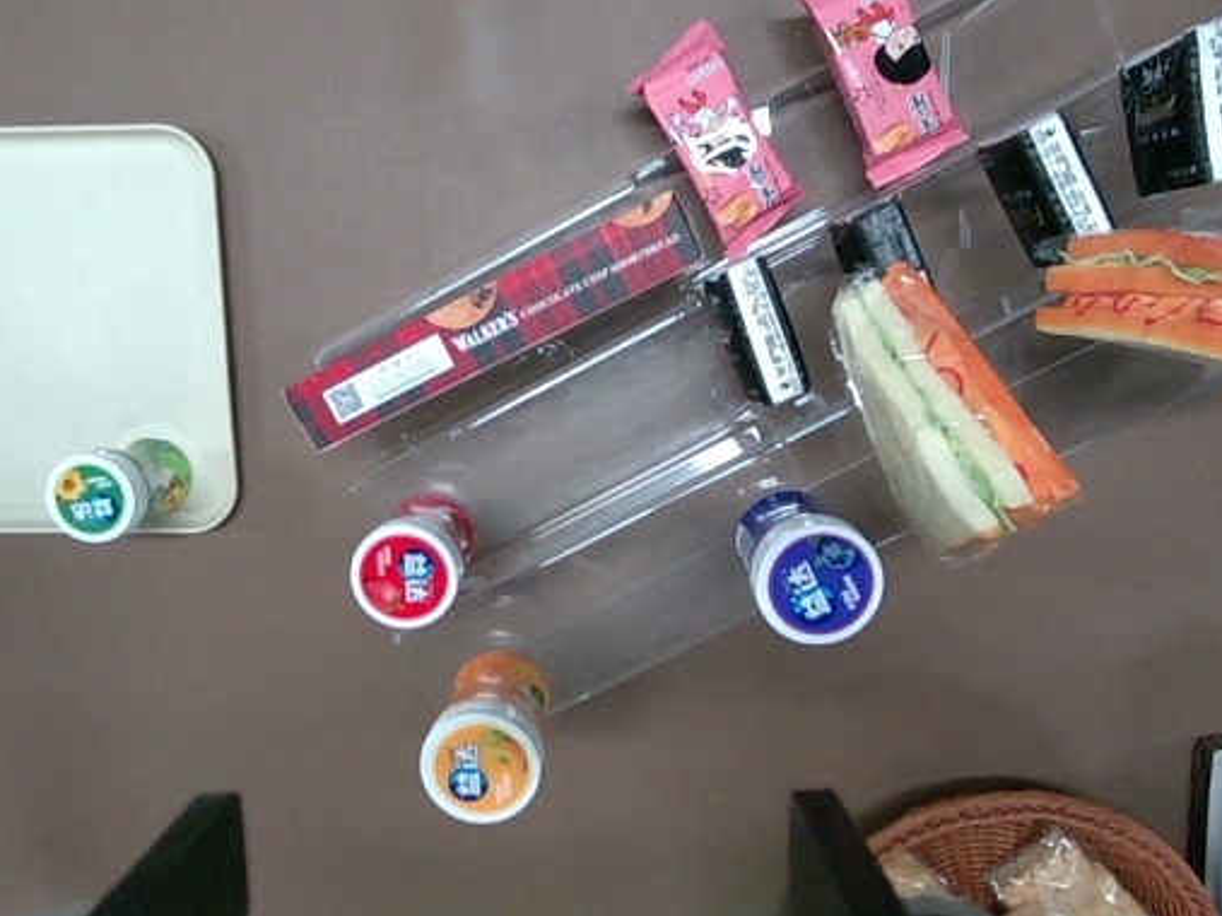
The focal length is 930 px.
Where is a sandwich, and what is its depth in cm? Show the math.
Position in the image: (972, 468)
Opposite edges: (877, 452), (991, 367)
Apparent size = √((991 - 877)² + (452 - 367)²) = 142 px
Physical size ≈ 6.2 cm
Distance = focal length · physical size / apparent size = 930 · 6.2 / 142 = 40.6 cm
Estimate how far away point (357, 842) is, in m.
0.682
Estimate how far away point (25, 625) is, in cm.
65.7
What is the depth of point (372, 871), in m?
0.687
